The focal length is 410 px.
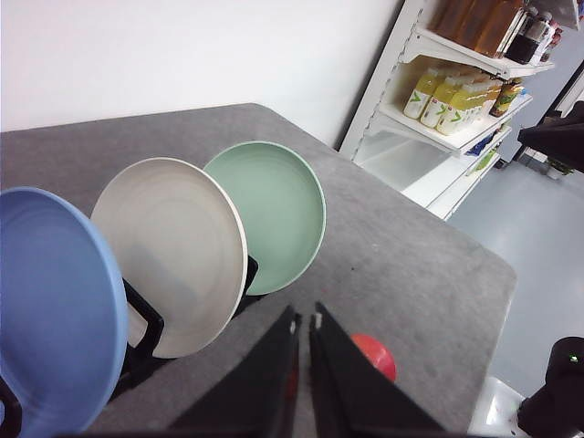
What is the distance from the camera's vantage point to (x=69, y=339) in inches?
13.15

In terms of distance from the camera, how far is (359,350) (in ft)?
0.312

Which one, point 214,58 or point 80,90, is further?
point 214,58

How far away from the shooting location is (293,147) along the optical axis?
1.015 meters

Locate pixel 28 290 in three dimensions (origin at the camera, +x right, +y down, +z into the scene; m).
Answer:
(-0.242, 0.064, 0.366)

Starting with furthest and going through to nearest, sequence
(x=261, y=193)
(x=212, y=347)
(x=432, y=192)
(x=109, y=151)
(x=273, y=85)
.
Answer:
(x=432, y=192), (x=273, y=85), (x=109, y=151), (x=261, y=193), (x=212, y=347)

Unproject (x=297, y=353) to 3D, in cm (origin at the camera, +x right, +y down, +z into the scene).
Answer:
(-0.2, 3.4, 10.3)

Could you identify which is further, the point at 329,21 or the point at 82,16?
the point at 329,21

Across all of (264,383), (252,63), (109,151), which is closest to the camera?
(264,383)

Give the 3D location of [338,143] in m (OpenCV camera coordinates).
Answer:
(0.153, -0.330, 1.835)

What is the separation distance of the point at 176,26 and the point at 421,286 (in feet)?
2.240

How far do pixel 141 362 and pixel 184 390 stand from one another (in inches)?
2.18

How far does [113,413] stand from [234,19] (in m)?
0.839

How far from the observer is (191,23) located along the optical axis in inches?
33.28

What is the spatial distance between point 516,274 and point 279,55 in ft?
2.677

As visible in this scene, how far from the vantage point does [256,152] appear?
22.17 inches

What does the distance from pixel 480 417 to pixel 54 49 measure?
0.822m

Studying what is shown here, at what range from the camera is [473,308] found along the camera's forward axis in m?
0.735

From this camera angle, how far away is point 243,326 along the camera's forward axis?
1.740ft

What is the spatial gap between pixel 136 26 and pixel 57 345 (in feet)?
2.011

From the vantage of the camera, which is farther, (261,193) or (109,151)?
(109,151)

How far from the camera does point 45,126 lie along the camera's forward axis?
0.718 meters

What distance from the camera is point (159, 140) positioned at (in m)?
0.818
